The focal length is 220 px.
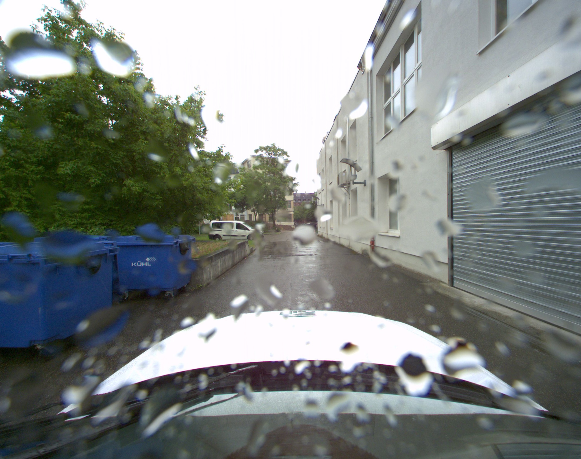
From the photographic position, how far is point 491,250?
13.3 ft

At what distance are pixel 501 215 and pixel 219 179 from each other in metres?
10.6

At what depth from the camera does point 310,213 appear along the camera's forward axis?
78.5 meters

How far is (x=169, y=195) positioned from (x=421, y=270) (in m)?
8.59

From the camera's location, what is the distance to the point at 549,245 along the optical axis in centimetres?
317

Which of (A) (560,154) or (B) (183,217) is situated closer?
(A) (560,154)

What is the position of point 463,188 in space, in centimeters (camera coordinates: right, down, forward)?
(362, -84, 464)

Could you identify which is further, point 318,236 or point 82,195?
point 318,236

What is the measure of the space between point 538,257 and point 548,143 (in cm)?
164

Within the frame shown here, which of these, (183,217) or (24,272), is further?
(183,217)

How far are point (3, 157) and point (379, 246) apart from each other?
480 inches

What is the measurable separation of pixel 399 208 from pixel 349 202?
549 cm

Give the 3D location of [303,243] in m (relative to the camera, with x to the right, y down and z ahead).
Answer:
(0.67, 1.14, 16.42)

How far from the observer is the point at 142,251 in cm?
427

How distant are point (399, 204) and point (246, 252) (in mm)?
7022

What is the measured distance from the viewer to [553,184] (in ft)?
10.0

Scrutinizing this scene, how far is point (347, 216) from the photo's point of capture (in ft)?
42.4

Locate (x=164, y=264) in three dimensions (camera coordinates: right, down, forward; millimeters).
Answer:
(-2581, 716, 4315)

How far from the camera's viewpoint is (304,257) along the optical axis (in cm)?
1000

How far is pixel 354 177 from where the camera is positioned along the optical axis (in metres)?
9.84

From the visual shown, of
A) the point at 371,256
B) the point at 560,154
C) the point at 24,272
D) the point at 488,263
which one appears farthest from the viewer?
the point at 371,256

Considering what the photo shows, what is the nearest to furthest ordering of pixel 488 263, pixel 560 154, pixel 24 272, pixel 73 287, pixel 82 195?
pixel 24 272 → pixel 73 287 → pixel 560 154 → pixel 488 263 → pixel 82 195

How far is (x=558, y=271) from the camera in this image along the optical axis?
10.0ft
